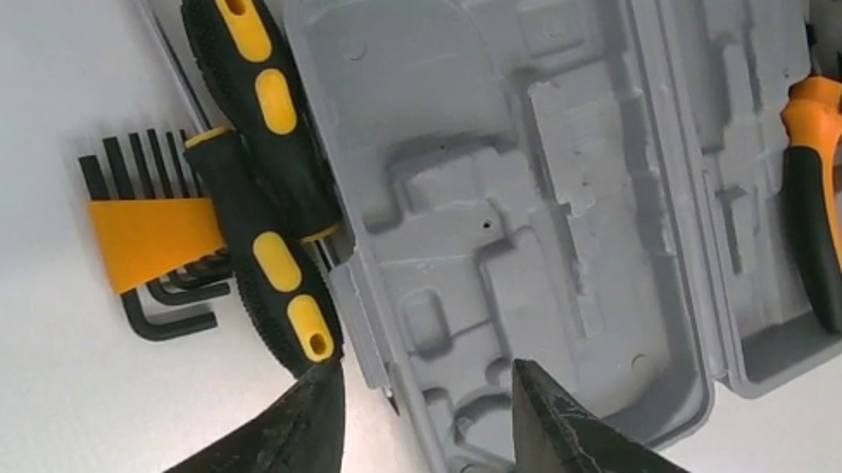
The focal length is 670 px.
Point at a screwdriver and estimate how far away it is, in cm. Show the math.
Pixel: (237, 44)
Edge pixels: (229, 121), (300, 90)
Apparent size = √((300 − 229)² + (121 − 90)²) = 77 px
Physical size ≈ 2.3 cm
Depth = focal length × physical size / apparent size = 670 × 2.3 / 77 = 20.0 cm
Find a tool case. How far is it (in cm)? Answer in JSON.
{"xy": [547, 104], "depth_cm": 24.1}
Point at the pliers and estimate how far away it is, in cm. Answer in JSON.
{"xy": [816, 123], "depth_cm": 26.8}
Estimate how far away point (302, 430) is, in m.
0.103
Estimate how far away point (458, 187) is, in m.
0.231
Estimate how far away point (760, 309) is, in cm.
29.4
